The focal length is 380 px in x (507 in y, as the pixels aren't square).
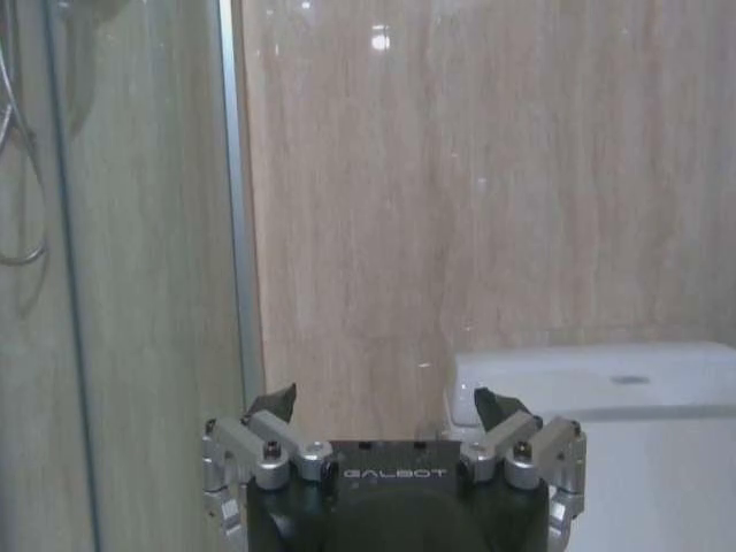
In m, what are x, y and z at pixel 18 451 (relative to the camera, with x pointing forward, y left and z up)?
(0.794, 0.757, -0.269)

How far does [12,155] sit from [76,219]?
16.3cm

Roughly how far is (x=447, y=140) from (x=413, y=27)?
0.168 m

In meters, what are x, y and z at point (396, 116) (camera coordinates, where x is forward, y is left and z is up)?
(0.701, -0.042, 0.234)

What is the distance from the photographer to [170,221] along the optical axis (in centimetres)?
73.9

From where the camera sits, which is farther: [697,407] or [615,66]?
[615,66]

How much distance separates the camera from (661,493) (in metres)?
0.354

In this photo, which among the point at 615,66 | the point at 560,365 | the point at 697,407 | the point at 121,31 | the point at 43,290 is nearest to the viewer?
the point at 697,407

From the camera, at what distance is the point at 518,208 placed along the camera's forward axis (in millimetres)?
694

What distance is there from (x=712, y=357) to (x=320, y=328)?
0.617 m

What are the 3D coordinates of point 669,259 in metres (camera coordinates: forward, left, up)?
(0.676, -0.539, 0.033)

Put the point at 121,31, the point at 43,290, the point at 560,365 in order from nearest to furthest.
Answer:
the point at 560,365
the point at 121,31
the point at 43,290

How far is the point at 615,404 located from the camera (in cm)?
44.1

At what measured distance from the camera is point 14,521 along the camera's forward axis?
2.613 feet

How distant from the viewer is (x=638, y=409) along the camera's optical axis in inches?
16.96

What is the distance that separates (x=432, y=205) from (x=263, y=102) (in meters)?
0.359

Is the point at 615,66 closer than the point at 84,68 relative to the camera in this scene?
Yes

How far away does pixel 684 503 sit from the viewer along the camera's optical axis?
345 millimetres

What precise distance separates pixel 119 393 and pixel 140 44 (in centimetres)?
53.1

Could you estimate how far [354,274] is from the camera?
0.734 metres

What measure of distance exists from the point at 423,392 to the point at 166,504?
1.783ft

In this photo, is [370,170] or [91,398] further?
[91,398]

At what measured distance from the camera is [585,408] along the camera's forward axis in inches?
17.37
